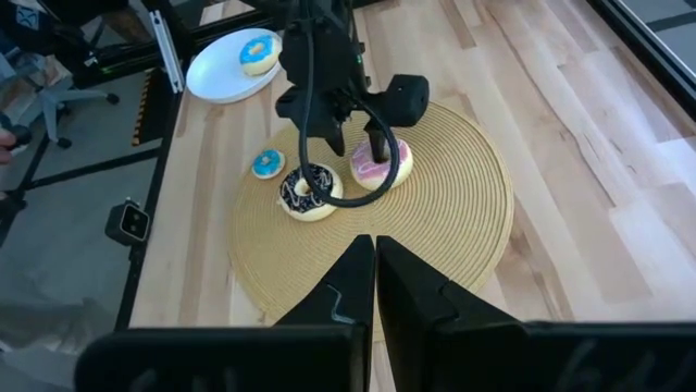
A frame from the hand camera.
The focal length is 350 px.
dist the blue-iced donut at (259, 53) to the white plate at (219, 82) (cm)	9.5
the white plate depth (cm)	65.8
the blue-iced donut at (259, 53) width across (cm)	8.2
